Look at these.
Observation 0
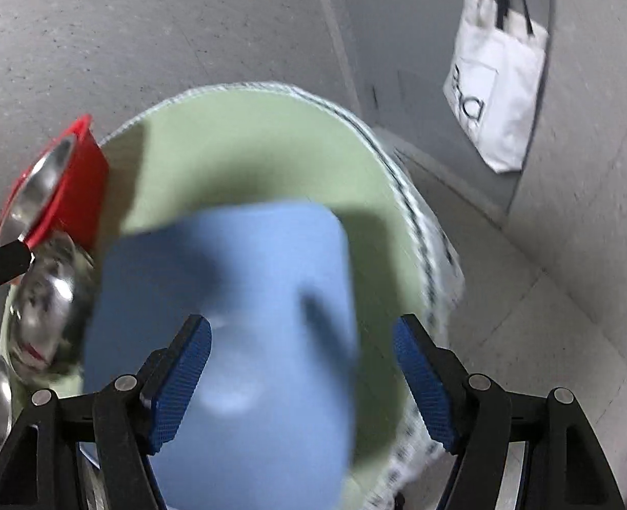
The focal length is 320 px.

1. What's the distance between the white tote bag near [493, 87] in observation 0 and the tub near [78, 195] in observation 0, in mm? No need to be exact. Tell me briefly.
800 mm
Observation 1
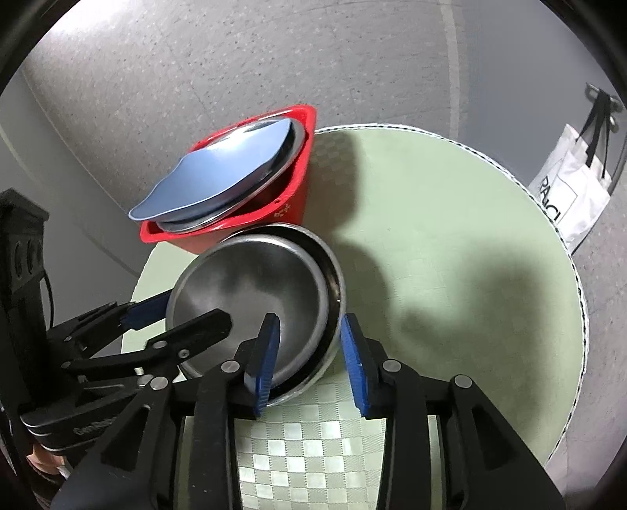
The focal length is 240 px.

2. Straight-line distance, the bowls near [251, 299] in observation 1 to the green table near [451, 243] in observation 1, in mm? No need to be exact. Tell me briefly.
I'd say 192 mm.
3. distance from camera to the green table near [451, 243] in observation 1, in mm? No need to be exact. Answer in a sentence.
The camera is 205 mm from the green table near [451, 243] in observation 1.
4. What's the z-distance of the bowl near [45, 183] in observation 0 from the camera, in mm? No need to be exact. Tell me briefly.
The bowl near [45, 183] in observation 0 sits about 308 mm away.
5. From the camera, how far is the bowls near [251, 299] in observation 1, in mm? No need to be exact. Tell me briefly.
That's 193 mm.
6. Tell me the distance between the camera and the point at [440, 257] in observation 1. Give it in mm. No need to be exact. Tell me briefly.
Looks like 202 mm.
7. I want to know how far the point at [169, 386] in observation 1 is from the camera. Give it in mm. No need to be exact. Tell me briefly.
About 63 mm.
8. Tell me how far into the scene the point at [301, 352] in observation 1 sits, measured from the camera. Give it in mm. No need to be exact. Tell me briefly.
It's about 139 mm away.
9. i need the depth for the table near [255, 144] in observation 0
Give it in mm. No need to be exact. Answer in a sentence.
The camera is 283 mm from the table near [255, 144] in observation 0.
